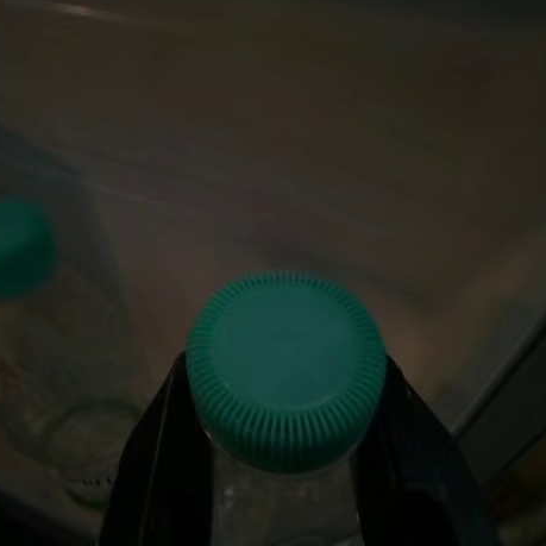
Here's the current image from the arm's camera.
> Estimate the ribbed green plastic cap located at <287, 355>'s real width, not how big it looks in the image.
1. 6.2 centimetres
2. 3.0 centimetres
2.
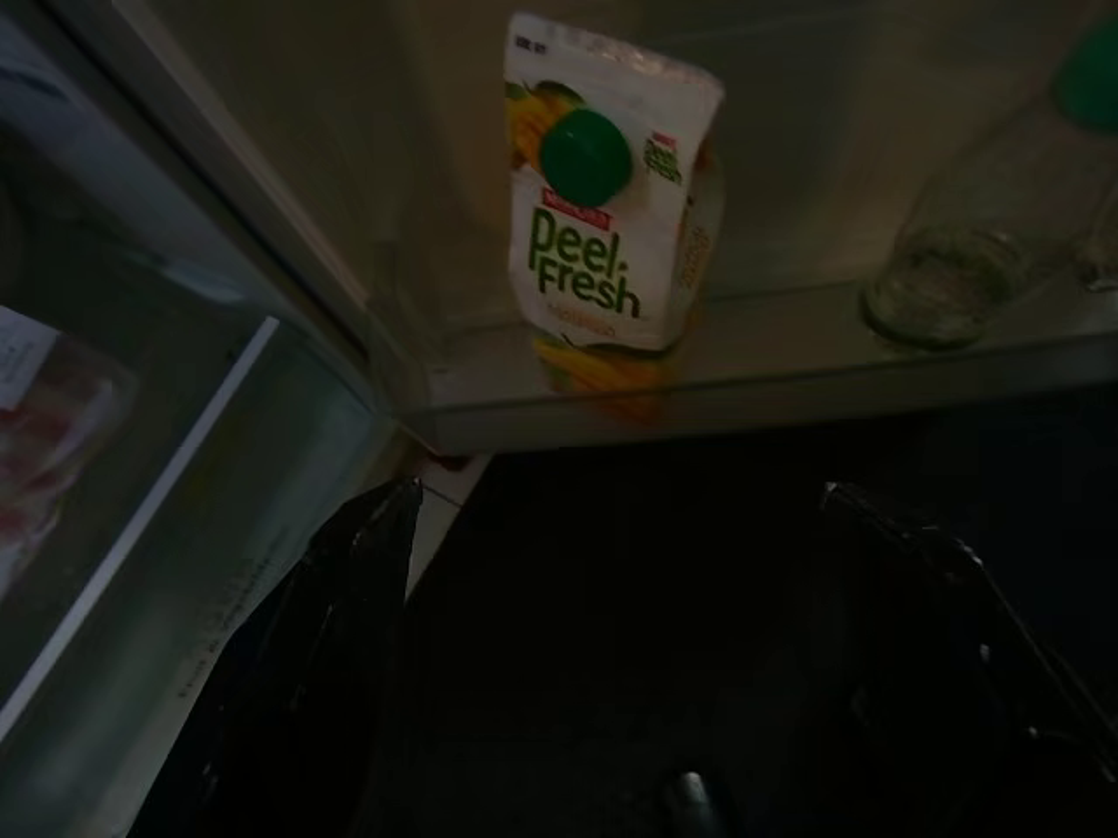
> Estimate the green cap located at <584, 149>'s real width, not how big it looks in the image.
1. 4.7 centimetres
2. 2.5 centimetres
2.
